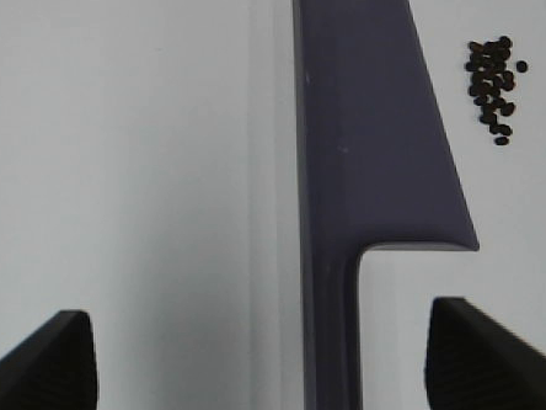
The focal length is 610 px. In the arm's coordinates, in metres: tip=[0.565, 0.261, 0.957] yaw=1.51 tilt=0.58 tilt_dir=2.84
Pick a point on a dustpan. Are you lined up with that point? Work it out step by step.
Dustpan: at (374, 128)
Going straight down, the gripper lands at: (180, 322)
Gap right in the image ~ 0.123 m
Gap up in the image ~ 0.125 m
Image right, in the arm's axes = (cos(yaw), sin(yaw)) = (cos(1.51), sin(1.51)) = (0.061, 0.998)
Image up, in the arm's axes = (-sin(yaw), cos(yaw)) = (-0.998, 0.061)
Move = gap right * image right + gap up * image up = 0.123 * (0.061, 0.998) + 0.125 * (-0.998, 0.061) = (-0.117, 0.130) m
New position = tip + move = (0.565, 0.261) + (-0.117, 0.130) = (0.448, 0.391) m
Length of the move = sqrt((-0.117)**2 + 0.130**2) = 0.175 m
Lined up (within 0.02 m)? 0.175 >= 0.02, so no
